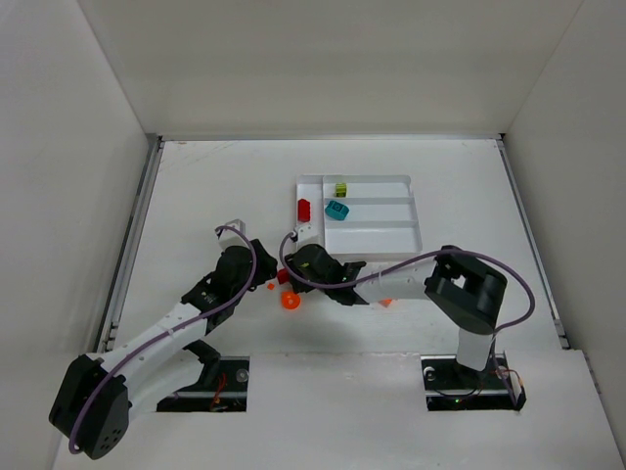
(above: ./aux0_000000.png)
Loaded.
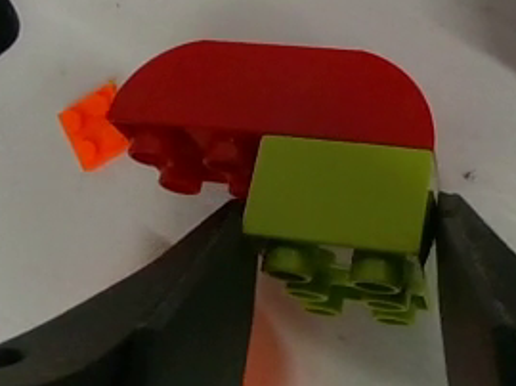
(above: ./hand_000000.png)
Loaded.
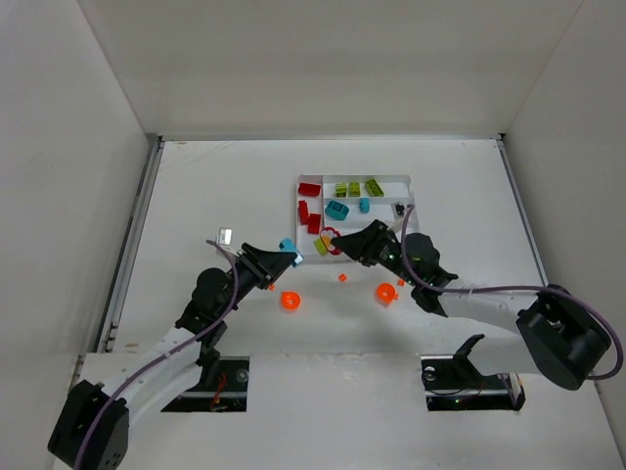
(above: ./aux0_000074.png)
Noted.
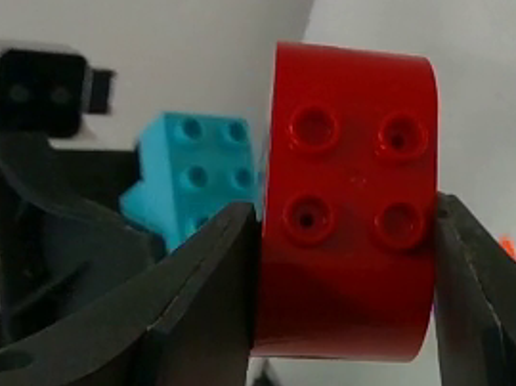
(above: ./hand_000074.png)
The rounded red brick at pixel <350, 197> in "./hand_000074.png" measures 3.0 centimetres across.
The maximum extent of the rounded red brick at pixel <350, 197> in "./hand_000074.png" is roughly 5.6 centimetres.
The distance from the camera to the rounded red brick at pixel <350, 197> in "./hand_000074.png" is 13.1 centimetres.
